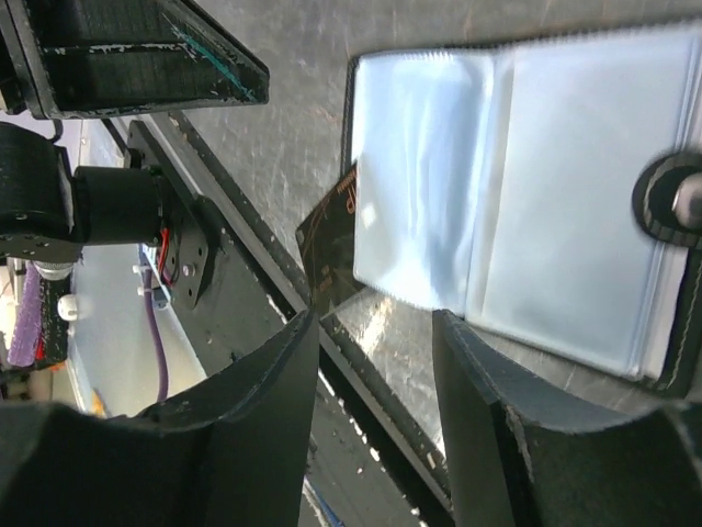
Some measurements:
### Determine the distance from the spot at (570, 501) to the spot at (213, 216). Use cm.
33.5 cm

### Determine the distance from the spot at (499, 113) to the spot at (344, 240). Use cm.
10.0 cm

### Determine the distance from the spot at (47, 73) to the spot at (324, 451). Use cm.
21.9 cm

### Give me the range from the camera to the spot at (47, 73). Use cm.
17.7 cm

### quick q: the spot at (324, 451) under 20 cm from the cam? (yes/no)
no

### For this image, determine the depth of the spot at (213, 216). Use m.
0.354 m

